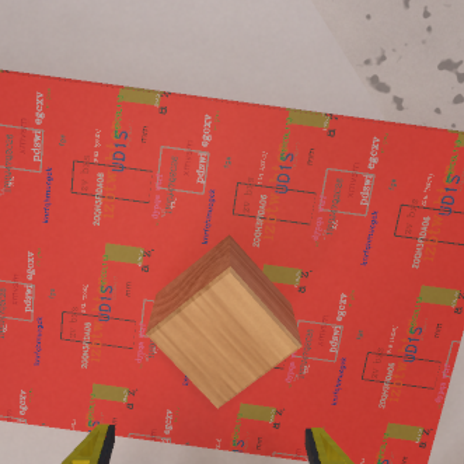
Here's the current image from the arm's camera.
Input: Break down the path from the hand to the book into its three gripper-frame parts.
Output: Left by 2.5 centimetres, up by 3.0 centimetres and forward by 11.0 centimetres
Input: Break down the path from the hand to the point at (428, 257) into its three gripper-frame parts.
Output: Right by 8.5 centimetres, up by 0.9 centimetres and forward by 11.0 centimetres
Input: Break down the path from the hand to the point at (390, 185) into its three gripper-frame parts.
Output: Right by 6.8 centimetres, up by 3.7 centimetres and forward by 10.9 centimetres
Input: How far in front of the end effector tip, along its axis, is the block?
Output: 7.3 centimetres
